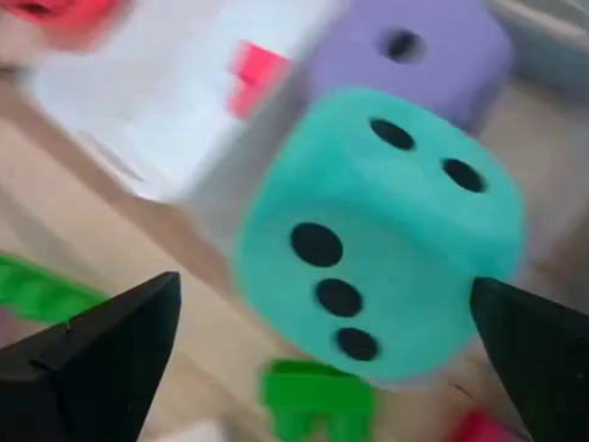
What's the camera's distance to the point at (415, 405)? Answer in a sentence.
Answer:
The camera is 22.7 cm from the point at (415, 405).
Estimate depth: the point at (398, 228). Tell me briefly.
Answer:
10.6 cm from the camera.
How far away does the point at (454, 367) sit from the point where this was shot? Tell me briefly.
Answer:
About 22.6 cm.
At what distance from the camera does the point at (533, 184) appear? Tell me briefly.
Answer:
About 23.6 cm.
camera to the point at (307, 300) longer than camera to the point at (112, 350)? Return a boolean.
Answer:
true
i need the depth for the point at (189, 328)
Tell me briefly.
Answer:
Close to 26.6 cm.
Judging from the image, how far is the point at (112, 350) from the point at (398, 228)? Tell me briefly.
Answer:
Around 7.3 cm, point to point.
